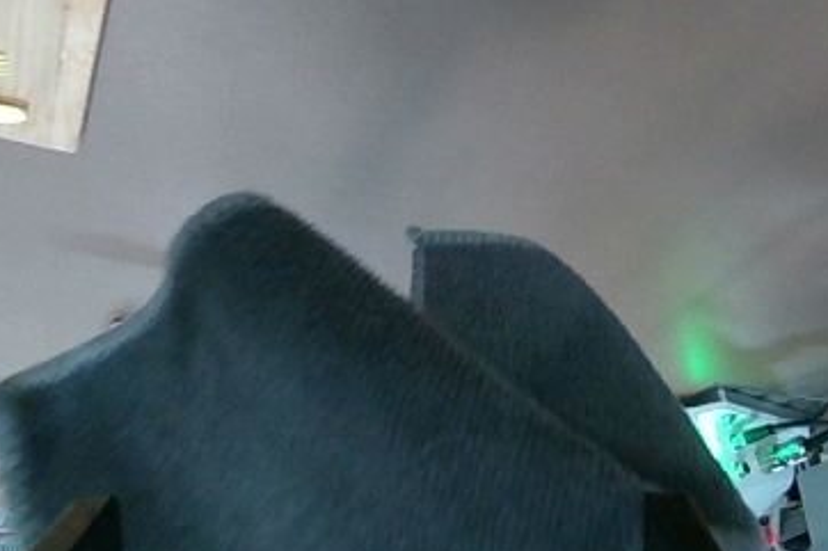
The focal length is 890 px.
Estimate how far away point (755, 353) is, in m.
0.887
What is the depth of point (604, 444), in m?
0.187
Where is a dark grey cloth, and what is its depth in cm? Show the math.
Pixel: (376, 538)
Opposite edges: (3, 461), (691, 461)
Size in pixels = 691 - 3 = 688 px
Physical size ≈ 14.4 cm
Distance = focal length × physical size / size in pixels = 890 × 14.4 / 688 = 18.6 cm
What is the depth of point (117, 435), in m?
0.186
